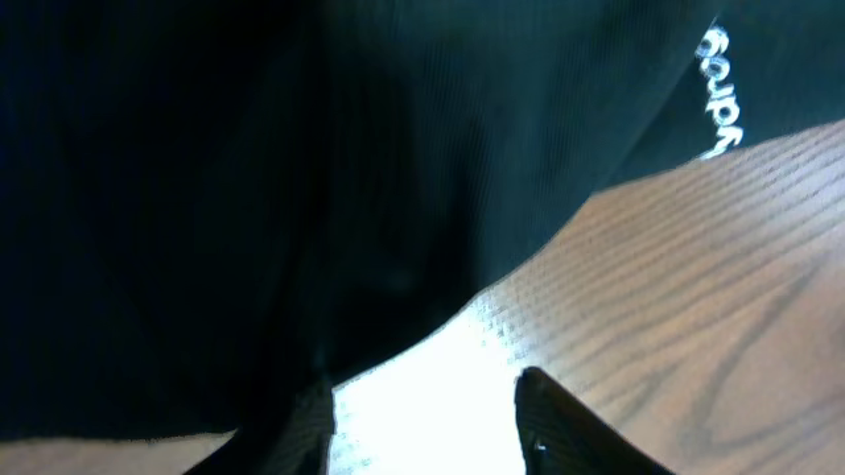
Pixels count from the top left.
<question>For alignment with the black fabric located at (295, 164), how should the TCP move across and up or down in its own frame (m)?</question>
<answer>Left by 0.029 meters, up by 0.044 meters.</answer>
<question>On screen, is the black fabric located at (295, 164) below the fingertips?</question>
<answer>No.</answer>
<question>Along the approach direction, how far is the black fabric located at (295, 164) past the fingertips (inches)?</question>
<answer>1.0 inches.</answer>
